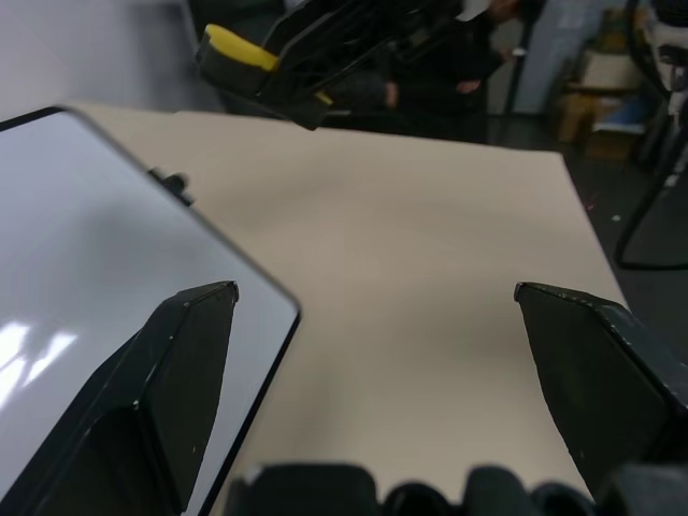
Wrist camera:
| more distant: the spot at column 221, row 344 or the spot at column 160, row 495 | spot at column 221, row 344 |
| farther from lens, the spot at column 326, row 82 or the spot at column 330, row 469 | spot at column 326, row 82 |
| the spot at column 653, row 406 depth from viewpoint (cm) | 6 |
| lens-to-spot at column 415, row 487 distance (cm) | 6 |
